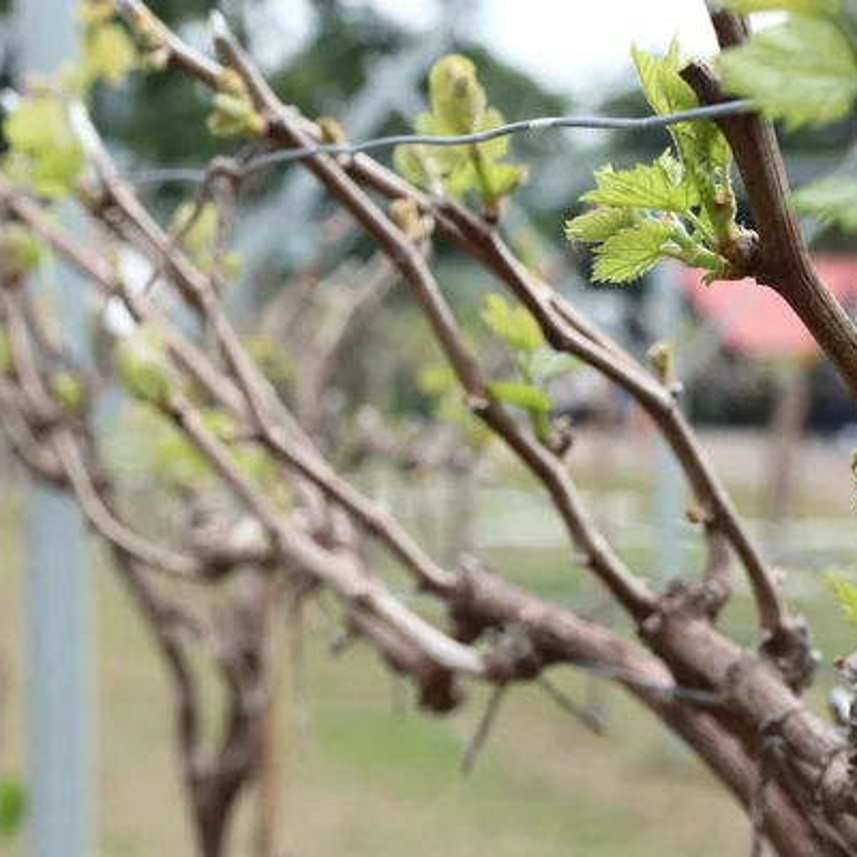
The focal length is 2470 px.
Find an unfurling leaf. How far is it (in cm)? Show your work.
Location: (455, 123)
Opposite edges: (442, 58), (487, 211)
Size in the image = √((487 - 442)² + (211 - 58)²) = 159 px
Actual size ≈ 6.2 cm
Depth = focal length × actual size / size in the image = 2470 × 6.2 / 159 = 96.3 cm
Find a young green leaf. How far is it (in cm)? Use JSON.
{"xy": [795, 71], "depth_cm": 63.1}
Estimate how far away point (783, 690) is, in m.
1.002
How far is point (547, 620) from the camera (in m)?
1.159
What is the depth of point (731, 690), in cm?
101.3
